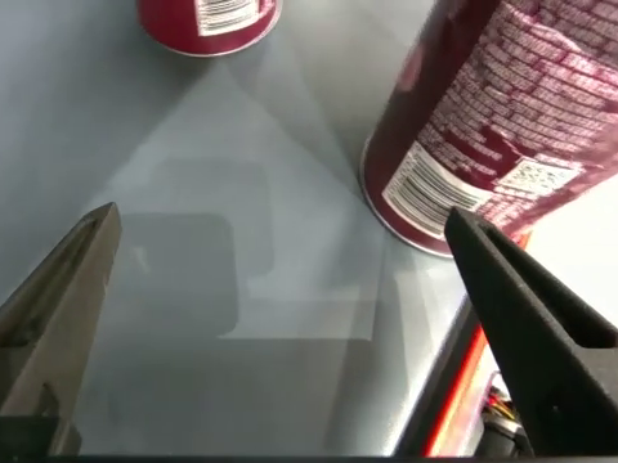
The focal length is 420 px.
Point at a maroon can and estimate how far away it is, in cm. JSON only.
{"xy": [205, 27], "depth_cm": 16.3}
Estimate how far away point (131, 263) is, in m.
0.14
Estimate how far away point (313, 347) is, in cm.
13.4
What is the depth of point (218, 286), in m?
0.14
